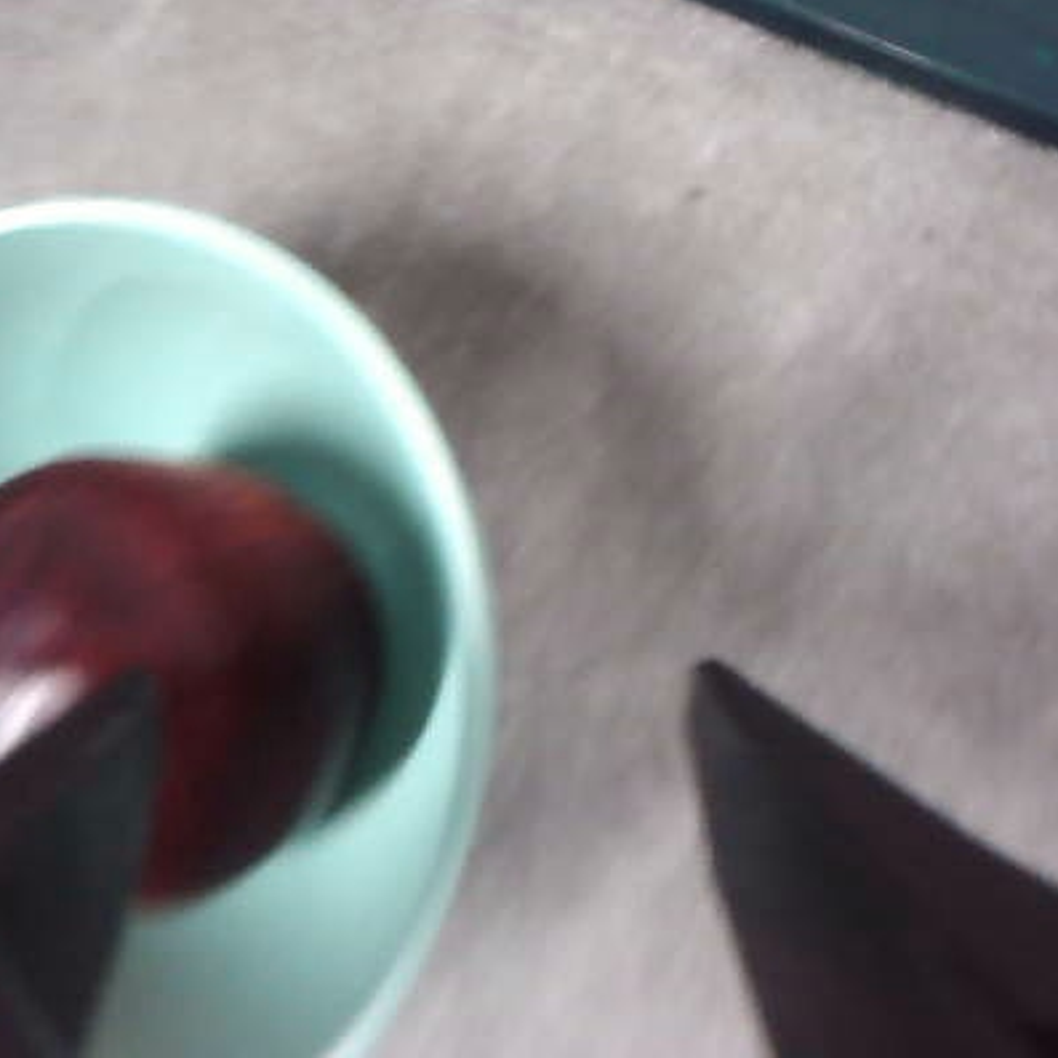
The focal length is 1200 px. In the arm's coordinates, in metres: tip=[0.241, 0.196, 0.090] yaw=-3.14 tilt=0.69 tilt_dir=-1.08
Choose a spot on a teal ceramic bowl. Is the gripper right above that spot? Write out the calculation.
Teal ceramic bowl: at (57, 326)
Going straight down, the gripper lands at: (485, 703)
Gap right in the picture: about -0.070 m
Gap up in the picture: about 0.055 m
Picture right, in the arm's axes = (cos(yaw), sin(yaw)) = (cos(-3.14), sin(-3.14)) = (-1.000, -0.002)
Picture up, in the arm's axes = (-sin(yaw), cos(yaw)) = (0.002, -1.000)
Move = gap right * picture right + gap up * picture up = -0.070 * (-1.000, -0.002) + 0.055 * (0.002, -1.000) = (0.070, -0.055) m
Target = tip + move = (0.241, 0.196) + (0.070, -0.055) = (0.311, 0.141) m
Distance to move = sqrt(0.070^2 + (-0.055)^2) = 0.089 m
Lined up (within 0.02 m)? 0.089 >= 0.02, so no
